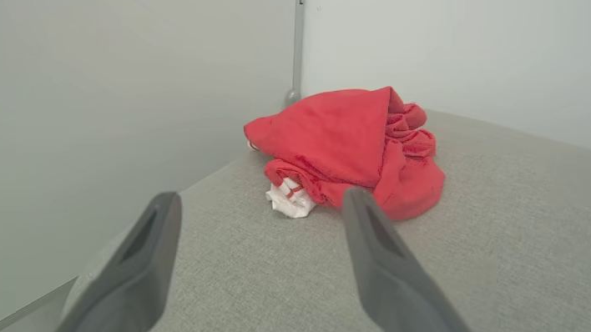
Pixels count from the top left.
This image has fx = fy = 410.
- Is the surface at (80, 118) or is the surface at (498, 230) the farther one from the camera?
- Between the surface at (80, 118) and the surface at (498, 230), the greater distance from the camera belongs to the surface at (80, 118).
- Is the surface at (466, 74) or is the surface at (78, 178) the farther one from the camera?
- Between the surface at (466, 74) and the surface at (78, 178), the greater distance from the camera belongs to the surface at (466, 74).
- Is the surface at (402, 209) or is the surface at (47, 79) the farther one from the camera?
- Between the surface at (402, 209) and the surface at (47, 79), the greater distance from the camera belongs to the surface at (47, 79).
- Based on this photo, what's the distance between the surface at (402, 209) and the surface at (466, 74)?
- Going straight from the surface at (402, 209) to the surface at (466, 74) covers 51.6 centimeters.
